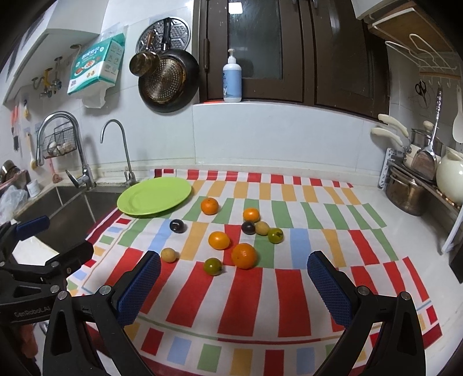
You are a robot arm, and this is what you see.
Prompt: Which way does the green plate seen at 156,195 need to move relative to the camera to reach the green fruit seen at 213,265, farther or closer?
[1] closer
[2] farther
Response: [1] closer

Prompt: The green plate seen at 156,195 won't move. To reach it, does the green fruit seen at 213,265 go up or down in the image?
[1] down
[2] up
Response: [2] up

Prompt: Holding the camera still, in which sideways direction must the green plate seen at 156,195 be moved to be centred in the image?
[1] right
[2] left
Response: [1] right

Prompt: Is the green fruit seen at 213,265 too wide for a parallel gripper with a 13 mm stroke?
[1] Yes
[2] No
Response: [1] Yes

